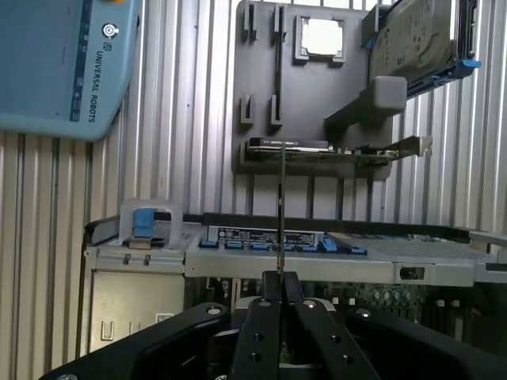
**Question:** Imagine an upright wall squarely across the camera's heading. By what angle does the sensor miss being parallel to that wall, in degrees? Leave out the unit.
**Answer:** 85

